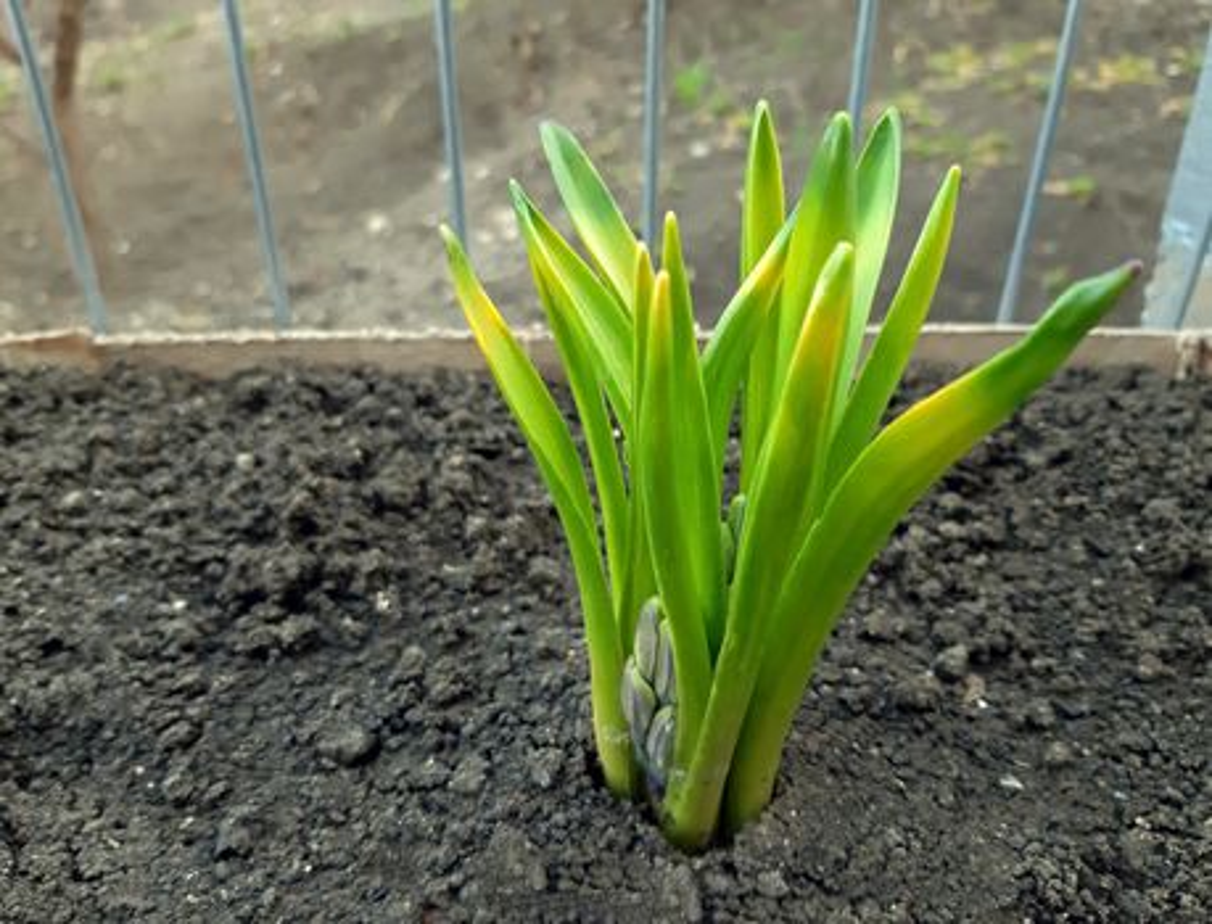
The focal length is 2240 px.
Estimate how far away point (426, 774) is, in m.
0.583
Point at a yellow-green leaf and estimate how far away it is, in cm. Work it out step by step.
Location: (896, 331)
Opposite edges: (830, 484), (957, 167)
Size in pixels = sqrt((957 - 830)^2 + (484 - 167)^2) = 341 px
Actual size: about 7.5 cm
Depth = focal length * actual size / size in pixels = 2240 * 7.5 / 341 = 49.3 cm
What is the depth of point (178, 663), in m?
0.627
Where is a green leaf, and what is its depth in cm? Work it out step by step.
Location: (767, 539)
Opposite edges: (687, 840), (846, 244)
Size in pixels = sqrt((846 - 687)^2 + (840 - 244)^2) = 617 px
Actual size: about 12.8 cm
Depth = focal length * actual size / size in pixels = 2240 * 12.8 / 617 = 46.5 cm
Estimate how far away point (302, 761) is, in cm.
59.7
